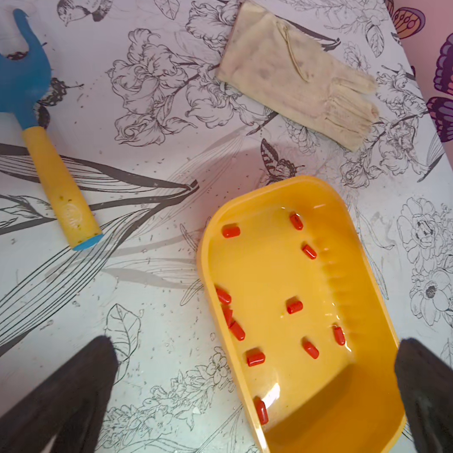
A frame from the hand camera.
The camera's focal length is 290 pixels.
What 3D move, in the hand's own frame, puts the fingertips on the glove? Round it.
1 inch to the right, 2 inches up and 14 inches forward
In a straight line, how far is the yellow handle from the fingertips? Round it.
8 inches
